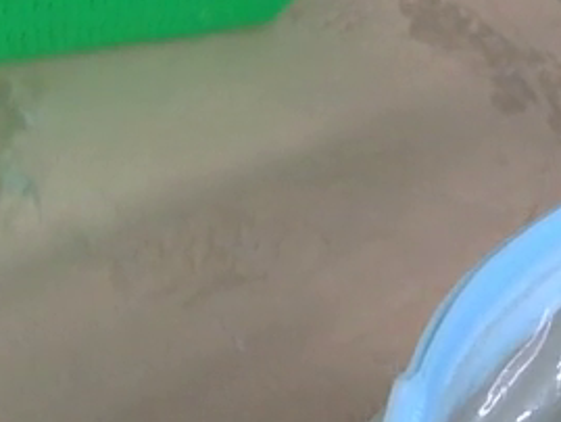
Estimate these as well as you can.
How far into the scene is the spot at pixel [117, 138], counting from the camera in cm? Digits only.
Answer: 44.6
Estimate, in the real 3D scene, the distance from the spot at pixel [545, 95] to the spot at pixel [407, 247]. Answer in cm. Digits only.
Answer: 23.9
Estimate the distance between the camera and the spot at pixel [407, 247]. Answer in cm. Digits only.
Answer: 47.9
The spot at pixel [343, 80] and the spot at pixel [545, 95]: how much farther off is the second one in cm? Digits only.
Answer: 8.8
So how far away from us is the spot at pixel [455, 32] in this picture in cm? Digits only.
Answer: 63.9
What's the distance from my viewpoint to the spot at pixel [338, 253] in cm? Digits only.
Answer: 45.5
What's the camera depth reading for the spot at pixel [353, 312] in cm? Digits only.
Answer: 43.5
